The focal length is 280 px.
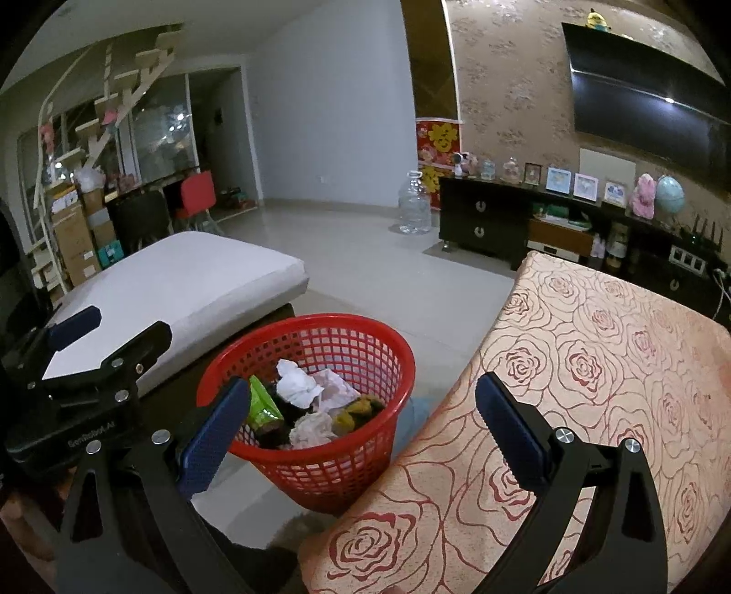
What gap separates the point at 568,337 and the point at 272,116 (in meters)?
3.46

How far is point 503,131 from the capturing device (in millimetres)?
1365

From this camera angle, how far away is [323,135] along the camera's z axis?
7.654ft

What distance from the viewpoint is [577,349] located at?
1.018 ft

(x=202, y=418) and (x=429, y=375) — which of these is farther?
(x=429, y=375)

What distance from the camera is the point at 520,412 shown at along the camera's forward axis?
3.03 inches

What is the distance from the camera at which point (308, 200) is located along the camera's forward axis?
9.570ft

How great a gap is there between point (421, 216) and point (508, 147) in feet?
2.54

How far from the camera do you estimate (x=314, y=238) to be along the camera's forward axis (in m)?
2.04

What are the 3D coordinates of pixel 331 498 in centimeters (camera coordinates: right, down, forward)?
(-3.1, 19.8, 23.1)

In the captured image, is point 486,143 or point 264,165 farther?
point 264,165

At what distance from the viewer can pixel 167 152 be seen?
2.40 metres

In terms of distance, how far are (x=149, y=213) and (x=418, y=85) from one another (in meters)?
2.25

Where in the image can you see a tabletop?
(616, 365)

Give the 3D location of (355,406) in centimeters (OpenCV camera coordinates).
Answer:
(-0.9, 11.3, 28.7)

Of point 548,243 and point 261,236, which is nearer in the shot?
point 548,243

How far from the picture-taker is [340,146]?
2288mm

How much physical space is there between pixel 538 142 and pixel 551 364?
1614mm
